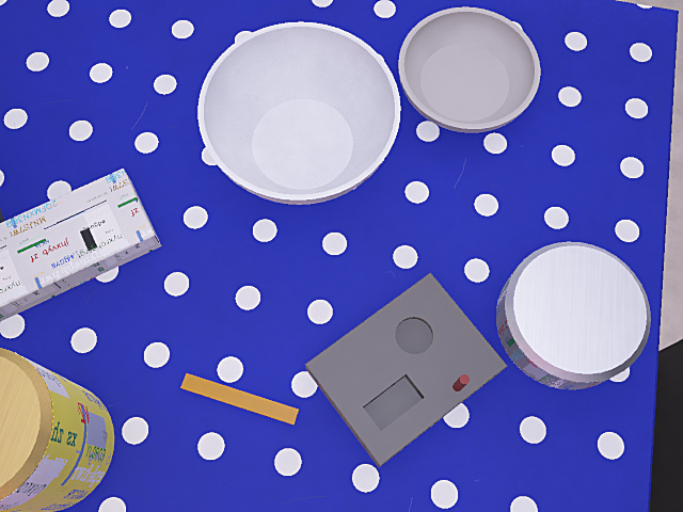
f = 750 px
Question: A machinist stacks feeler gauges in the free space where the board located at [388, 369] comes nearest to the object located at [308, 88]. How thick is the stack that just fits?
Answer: 7 centimetres

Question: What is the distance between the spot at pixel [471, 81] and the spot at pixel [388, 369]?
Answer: 21 centimetres

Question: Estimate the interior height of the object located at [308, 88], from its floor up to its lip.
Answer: 5 centimetres

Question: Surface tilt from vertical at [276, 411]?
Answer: 89 degrees

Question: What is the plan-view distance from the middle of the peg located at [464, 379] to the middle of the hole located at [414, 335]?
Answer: 4 centimetres

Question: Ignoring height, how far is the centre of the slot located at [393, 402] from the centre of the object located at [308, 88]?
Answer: 18 centimetres

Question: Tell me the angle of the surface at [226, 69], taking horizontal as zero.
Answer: 76 degrees

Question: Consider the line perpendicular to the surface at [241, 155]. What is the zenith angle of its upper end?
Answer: 53 degrees

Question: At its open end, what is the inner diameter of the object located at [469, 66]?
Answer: 9 centimetres

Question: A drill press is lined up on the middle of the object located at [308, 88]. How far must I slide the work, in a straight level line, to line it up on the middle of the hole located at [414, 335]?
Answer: 15 centimetres

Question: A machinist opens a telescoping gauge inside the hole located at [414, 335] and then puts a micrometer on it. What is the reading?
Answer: 2 centimetres

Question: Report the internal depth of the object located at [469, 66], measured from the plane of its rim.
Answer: 2 centimetres

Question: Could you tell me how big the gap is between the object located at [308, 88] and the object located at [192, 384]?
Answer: 11 centimetres

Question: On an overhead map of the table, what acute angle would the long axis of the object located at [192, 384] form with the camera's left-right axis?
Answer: 18 degrees

